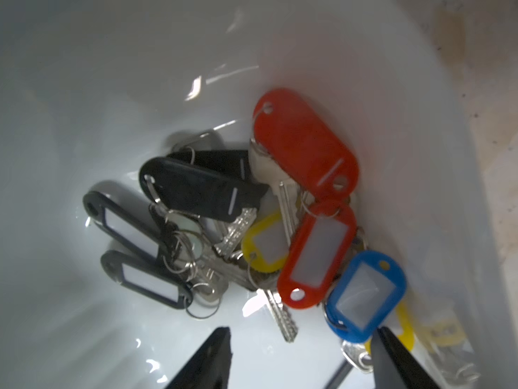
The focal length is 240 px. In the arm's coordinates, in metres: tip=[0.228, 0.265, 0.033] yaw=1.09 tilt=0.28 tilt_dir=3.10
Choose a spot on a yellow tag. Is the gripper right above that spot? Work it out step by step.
Yellow tag: at (264, 242)
Where the gripper would land: (298, 306)
Gap right in the picture ≈ -0.014 m
Gap up in the picture ≈ 0.035 m
Picture right, in the arm's axes = (cos(yaw), sin(yaw)) = (cos(1.09), sin(1.09)) = (0.462, 0.887)
Picture up, in the arm's axes = (-sin(yaw), cos(yaw)) = (-0.887, 0.462)
Move = gap right × picture right + gap up × picture up = -0.014 × (0.462, 0.887) + 0.035 × (-0.887, 0.462) = (-0.038, 0.004) m
Target = tip + move = (0.228, 0.265) + (-0.038, 0.004) = (0.190, 0.269) m
Distance to move = √((-0.038)² + 0.004²) = 0.038 m
Lined up (within 0.02 m)? 0.038 ≥ 0.02, so no
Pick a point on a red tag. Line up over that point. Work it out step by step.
Red tag: at (308, 151)
Where the gripper would land: (298, 306)
Gap right in the picture ≈ 0.006 m
Gap up in the picture ≈ 0.069 m
Picture right, in the arm's axes = (cos(yaw), sin(yaw)) = (cos(1.09), sin(1.09)) = (0.462, 0.887)
Picture up, in the arm's axes = (-sin(yaw), cos(yaw)) = (-0.887, 0.462)
Move = gap right × picture right + gap up × picture up = 0.006 × (0.462, 0.887) + 0.069 × (-0.887, 0.462) = (-0.058, 0.037) m
Target = tip + move = (0.228, 0.265) + (-0.058, 0.037) = (0.170, 0.302) m
Distance to move = √((-0.058)² + 0.037²) = 0.069 m
Lined up before the move (within 0.02 m)? 0.069 ≥ 0.02, so no
